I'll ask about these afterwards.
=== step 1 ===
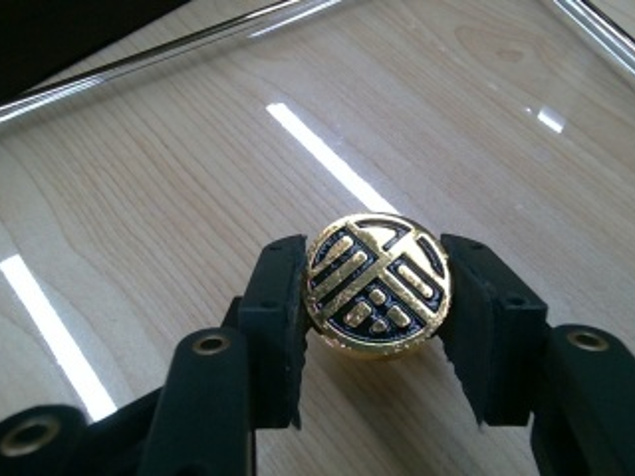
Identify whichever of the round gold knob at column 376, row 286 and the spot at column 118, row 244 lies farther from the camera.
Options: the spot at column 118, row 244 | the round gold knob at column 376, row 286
the spot at column 118, row 244

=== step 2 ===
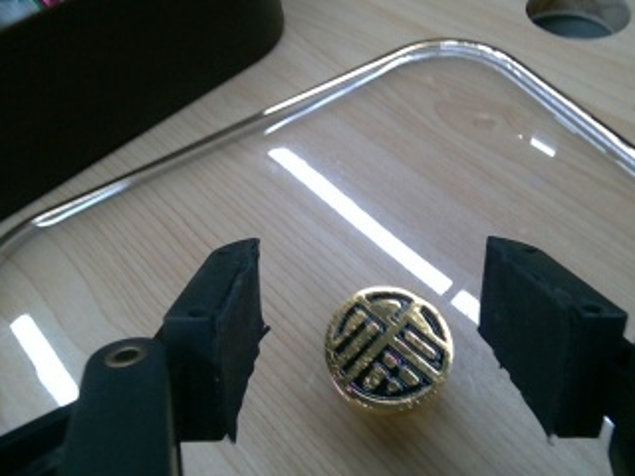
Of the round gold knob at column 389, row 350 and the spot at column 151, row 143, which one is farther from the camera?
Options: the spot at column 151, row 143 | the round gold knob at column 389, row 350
the spot at column 151, row 143

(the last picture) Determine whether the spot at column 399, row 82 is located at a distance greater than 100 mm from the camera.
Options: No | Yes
Yes

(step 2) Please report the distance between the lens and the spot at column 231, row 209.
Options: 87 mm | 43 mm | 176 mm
176 mm

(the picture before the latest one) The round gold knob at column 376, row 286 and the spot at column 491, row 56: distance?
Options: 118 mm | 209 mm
118 mm

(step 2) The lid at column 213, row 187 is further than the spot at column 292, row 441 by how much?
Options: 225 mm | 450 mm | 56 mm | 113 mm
56 mm

